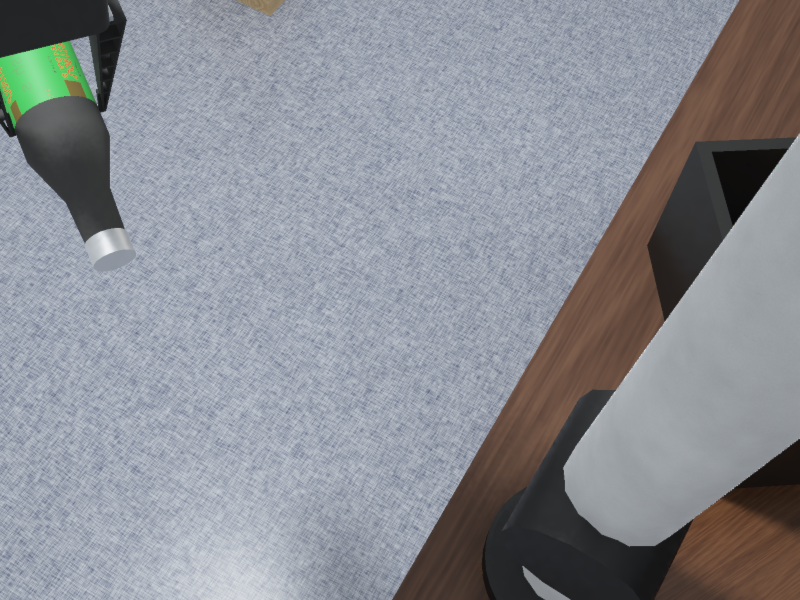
How far back from the lens is the bottle at (x=67, y=144)? Measure in feet. Return JSON.
Answer:
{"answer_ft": 2.2}
Tell me the distance from the viewpoint to point (x=117, y=585). Measure in feet. Return JSON.
Answer:
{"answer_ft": 5.1}
depth of point (x=735, y=319)
Measure in feet. Return JSON.
Answer:
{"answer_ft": 1.2}
please estimate depth for point (x=494, y=217)
Measure in feet. Return JSON.
Answer:
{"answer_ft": 6.3}
